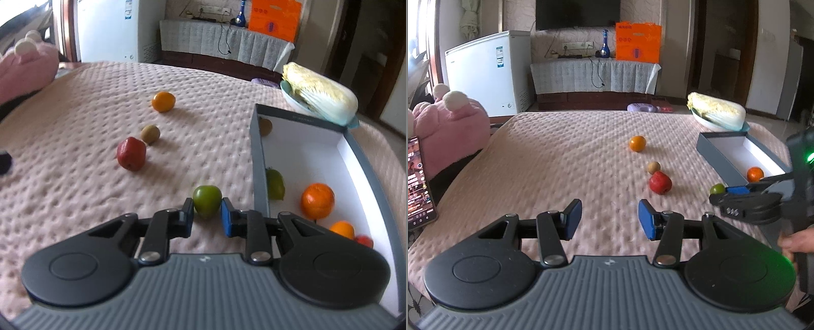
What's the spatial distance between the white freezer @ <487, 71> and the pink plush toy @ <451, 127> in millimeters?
1519
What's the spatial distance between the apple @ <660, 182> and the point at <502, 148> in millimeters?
340
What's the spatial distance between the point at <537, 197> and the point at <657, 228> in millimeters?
221
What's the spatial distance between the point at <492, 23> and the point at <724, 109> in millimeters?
2538
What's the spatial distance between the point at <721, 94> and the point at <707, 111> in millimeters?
2978
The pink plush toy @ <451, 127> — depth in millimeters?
274
